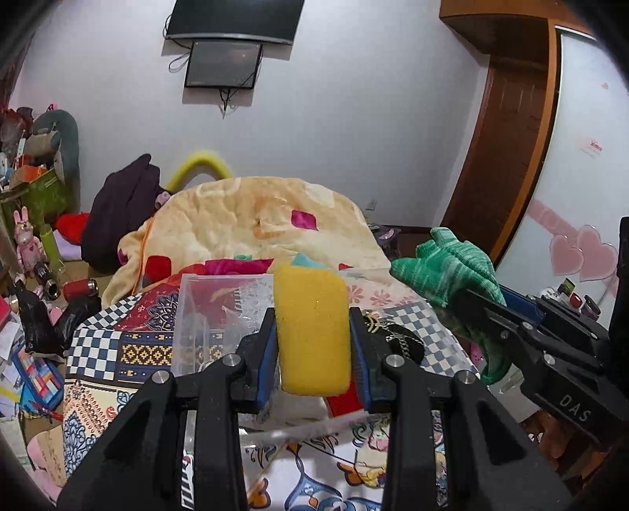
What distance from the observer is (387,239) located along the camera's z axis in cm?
152.5

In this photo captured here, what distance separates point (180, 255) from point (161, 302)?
0.23m

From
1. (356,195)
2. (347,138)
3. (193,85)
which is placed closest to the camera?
(193,85)

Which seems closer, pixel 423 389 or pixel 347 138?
pixel 423 389

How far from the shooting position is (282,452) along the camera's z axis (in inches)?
6.27

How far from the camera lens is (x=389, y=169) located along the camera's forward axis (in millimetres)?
1756

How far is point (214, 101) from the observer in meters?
1.09

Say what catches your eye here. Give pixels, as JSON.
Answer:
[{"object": "clear plastic box", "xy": [204, 314]}, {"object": "patterned bedspread", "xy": [106, 353]}]

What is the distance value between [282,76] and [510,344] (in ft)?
5.03

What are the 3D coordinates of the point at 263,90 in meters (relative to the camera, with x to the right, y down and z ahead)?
(-0.295, -0.949, 1.151)

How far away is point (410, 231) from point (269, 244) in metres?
1.94

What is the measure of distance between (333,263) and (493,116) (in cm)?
213.5

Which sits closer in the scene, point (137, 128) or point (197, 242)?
point (197, 242)

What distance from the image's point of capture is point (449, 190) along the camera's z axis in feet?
6.75

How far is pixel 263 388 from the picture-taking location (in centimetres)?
7.1

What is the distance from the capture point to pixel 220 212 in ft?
2.20

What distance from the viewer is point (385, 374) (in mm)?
73

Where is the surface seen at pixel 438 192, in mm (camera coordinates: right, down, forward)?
(1209, -601, 2077)
